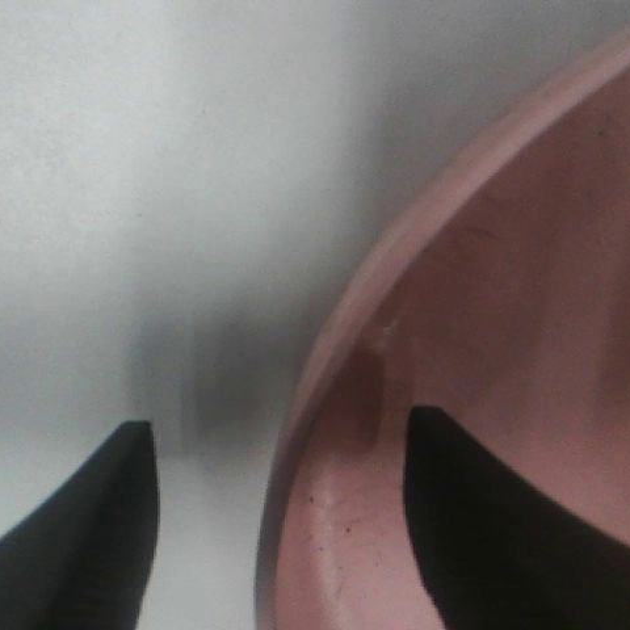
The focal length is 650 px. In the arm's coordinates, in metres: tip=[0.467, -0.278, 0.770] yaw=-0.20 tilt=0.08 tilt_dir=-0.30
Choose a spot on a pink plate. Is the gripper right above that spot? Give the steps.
Pink plate: at (557, 263)
Spot straight below the gripper: (263, 430)
Error right in the image ≈ 0.052 m
Error up in the image ≈ 0.034 m
Image right, in the arm's axes = (cos(yaw), sin(yaw)) = (cos(-0.20), sin(-0.20)) = (0.980, -0.199)
Image up, in the arm's axes = (-sin(yaw), cos(yaw)) = (0.199, 0.980)
Move = error right × image right + error up × image up = 0.052 × (0.980, -0.199) + 0.034 × (0.199, 0.980) = (0.058, 0.023) m
Target = tip + move = (0.467, -0.278) + (0.058, 0.023) = (0.525, -0.255) m
Length of the move = √(0.058² + 0.023²) = 0.062 m
Lined up (within 0.02 m)? 0.062 ≥ 0.02, so no
